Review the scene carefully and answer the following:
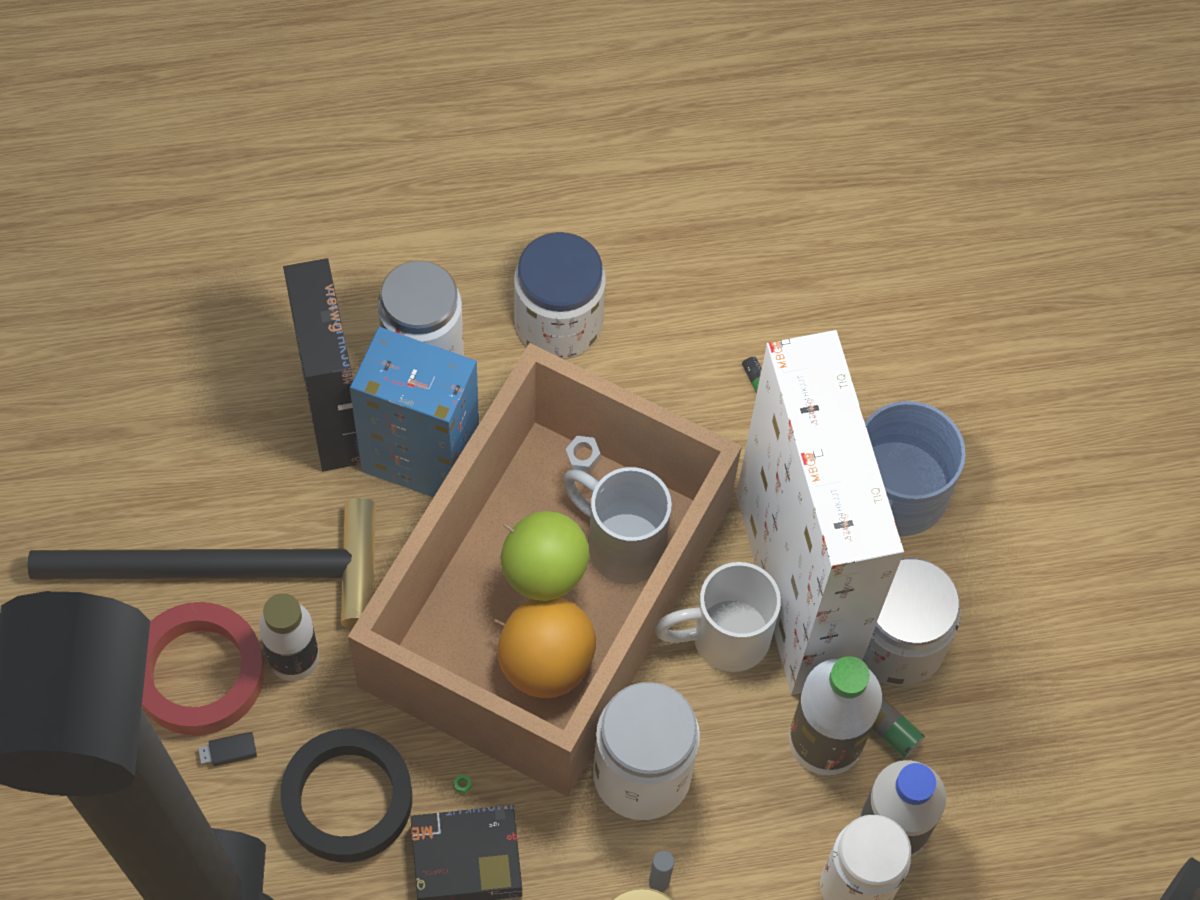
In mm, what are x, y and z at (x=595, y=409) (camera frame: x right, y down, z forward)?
(-4, -34, 1971)

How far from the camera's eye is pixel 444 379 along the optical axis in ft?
6.198

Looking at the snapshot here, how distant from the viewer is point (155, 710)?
75.17 inches

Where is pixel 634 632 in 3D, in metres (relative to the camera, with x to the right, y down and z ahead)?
(0.027, 0.145, 1.849)

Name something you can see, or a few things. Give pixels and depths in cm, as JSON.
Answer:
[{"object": "jar", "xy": [645, 751], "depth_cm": 180.3}, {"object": "bottle", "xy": [288, 638], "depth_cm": 187.3}]

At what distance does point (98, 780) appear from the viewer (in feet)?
4.138

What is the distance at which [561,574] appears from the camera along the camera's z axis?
1.873 meters

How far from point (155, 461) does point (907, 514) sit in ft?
2.145

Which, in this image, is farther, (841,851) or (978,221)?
(978,221)

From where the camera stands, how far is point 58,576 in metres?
1.966

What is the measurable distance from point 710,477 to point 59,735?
2.609 feet

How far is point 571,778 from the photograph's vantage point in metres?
1.882

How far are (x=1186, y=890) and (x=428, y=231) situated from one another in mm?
904

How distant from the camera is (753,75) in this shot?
2.224 m

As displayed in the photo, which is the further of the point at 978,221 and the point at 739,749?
the point at 978,221

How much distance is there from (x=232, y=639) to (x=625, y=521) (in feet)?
1.148

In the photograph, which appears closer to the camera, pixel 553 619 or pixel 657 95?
pixel 553 619

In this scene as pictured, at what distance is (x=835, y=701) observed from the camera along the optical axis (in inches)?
71.38
